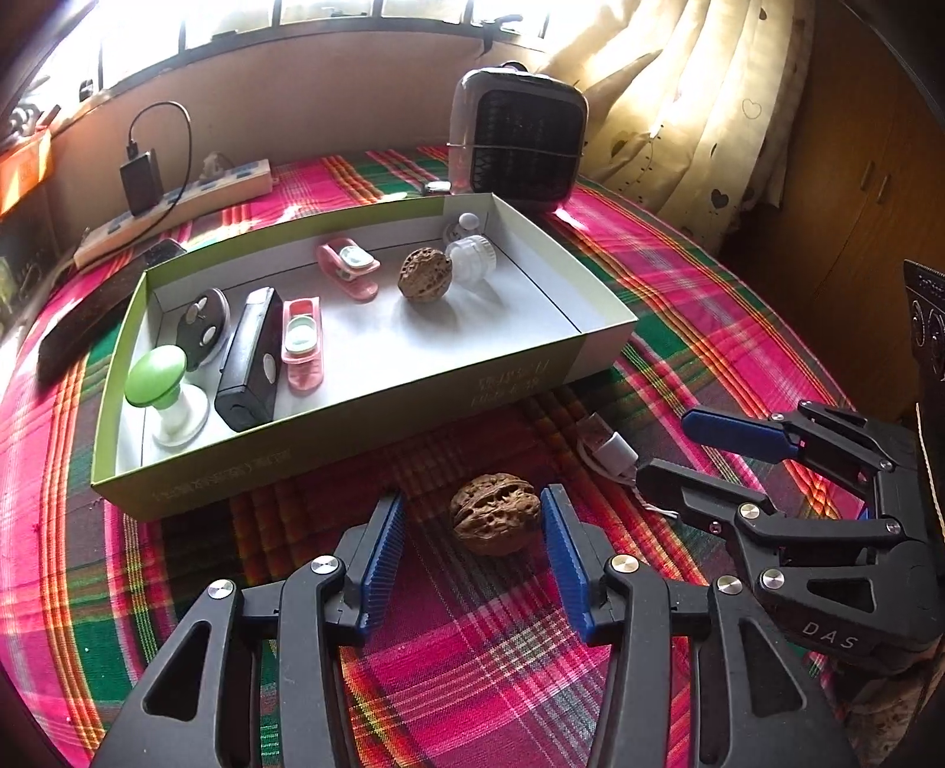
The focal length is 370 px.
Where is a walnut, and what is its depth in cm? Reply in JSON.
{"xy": [424, 275], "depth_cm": 17.6}
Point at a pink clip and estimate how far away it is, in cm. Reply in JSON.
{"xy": [302, 346], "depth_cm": 13.5}
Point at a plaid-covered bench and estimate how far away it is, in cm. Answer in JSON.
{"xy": [680, 284], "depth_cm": 27.3}
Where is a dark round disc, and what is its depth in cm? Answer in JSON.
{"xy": [204, 318], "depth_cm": 14.1}
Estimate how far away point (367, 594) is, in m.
0.071
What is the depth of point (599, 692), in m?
0.090
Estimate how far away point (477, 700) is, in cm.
8.7
